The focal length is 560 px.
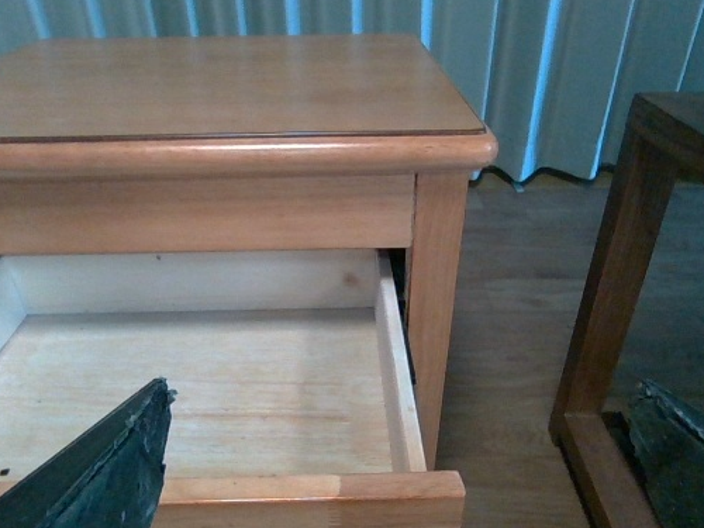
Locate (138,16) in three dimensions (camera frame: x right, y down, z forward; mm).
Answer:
(-503, -584, 1306)

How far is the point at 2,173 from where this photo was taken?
1.213ft

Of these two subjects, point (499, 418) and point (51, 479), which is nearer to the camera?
point (51, 479)

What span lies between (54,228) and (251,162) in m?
0.160

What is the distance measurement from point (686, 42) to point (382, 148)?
1.440 metres

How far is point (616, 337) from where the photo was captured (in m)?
0.698

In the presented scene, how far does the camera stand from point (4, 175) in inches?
14.60

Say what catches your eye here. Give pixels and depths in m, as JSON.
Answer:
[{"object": "dark wooden side table", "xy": [623, 245], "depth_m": 0.624}]

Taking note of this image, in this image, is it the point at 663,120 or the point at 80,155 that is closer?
the point at 80,155

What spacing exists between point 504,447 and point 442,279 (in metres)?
0.436

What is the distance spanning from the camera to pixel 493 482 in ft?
2.392

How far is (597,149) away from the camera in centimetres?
158.9

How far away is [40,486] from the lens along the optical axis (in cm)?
7.2

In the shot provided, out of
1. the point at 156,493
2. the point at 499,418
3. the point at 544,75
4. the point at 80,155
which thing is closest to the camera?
the point at 156,493

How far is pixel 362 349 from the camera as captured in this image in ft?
1.579

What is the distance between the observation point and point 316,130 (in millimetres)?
383

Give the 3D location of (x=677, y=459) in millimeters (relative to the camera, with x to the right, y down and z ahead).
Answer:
(50, 30, 85)

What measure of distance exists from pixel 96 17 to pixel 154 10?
13.3 centimetres
